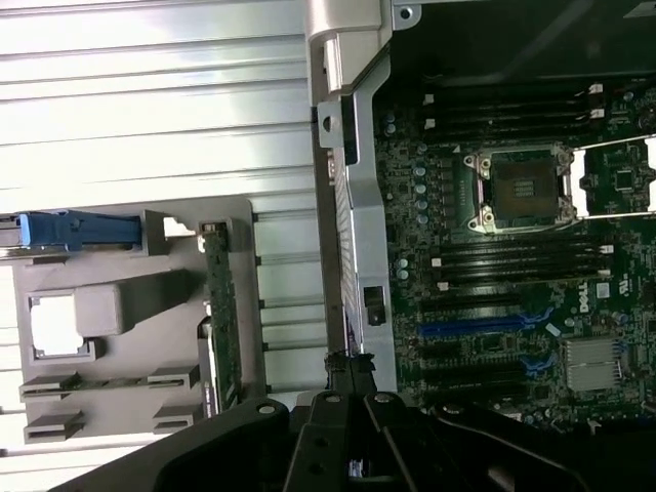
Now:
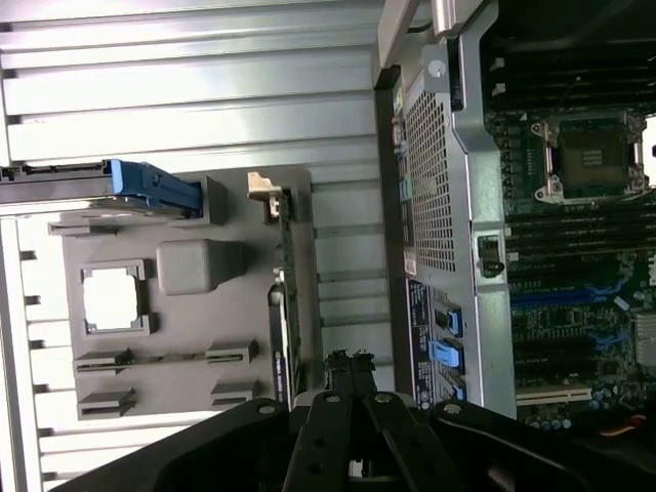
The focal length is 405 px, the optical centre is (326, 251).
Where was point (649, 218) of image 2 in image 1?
[579, 247]
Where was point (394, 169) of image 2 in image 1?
[331, 200]
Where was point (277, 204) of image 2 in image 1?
[203, 241]
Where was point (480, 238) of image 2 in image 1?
[366, 288]
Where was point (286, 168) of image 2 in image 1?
[228, 199]
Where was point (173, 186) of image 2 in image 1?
[101, 226]
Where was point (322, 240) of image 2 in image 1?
[266, 267]
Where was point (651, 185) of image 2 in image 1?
[579, 215]
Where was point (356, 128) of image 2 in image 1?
[296, 159]
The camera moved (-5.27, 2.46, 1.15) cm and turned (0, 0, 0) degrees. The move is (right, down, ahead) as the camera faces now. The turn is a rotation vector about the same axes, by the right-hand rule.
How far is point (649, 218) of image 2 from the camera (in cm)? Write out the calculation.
Same point in image 1: (579, 247)
Lens distortion: small
With the camera's turn undone = (579, 247) rotated by (0, 0, 0) degrees = (579, 247)
Disparity in x = 579 - 649 = -70 px
Pixels from centre = 579 - 326 = 253 px
Depth = (focal length * move right - pixels from centre * move ahead) / disparity = (405 * (-5.27) - 253 * 1.15) / (-70) = (-2134.35 - 290.95) / (-70) = -2425.3 / (-70) = 34.6 cm
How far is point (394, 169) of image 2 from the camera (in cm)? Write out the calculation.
Same point in image 1: (331, 200)
Lens distortion: small
With the camera's turn undone = (331, 200) rotated by (0, 0, 0) degrees = (331, 200)
Disparity in x = 331 - 394 = -63 px
Pixels from centre = 331 - 326 = 5 px
Depth = (focal length * move right - pixels from centre * move ahead) / disparity = (405 * (-5.27) - 5 * 1.15) / (-63) = (-2134.35 - 5.75) / (-63) = -2140.1 / (-63) = 34.0 cm
